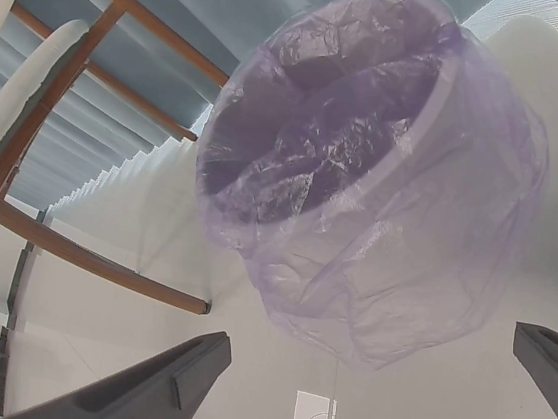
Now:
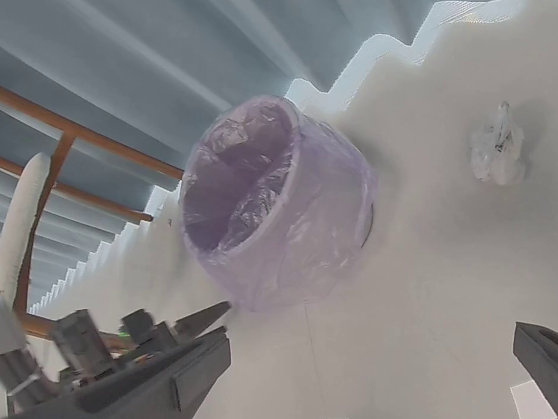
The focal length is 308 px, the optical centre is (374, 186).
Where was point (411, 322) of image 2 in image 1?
[492, 370]
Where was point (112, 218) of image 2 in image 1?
[153, 126]
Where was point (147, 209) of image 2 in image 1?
[194, 126]
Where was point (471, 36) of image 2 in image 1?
out of view
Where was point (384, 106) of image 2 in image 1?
[517, 70]
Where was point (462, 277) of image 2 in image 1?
out of view
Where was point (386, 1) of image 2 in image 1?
out of view
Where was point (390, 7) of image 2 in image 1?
out of view
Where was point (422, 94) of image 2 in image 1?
out of view
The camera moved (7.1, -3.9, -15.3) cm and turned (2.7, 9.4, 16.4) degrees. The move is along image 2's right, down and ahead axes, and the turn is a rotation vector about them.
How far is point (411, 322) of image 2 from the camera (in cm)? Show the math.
Same point in image 1: (492, 370)
Lens distortion: too large to triangulate
Depth ≈ 44.3 cm
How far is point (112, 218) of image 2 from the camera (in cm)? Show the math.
Same point in image 1: (153, 126)
Lens distortion: too large to triangulate
Depth ≈ 84.6 cm
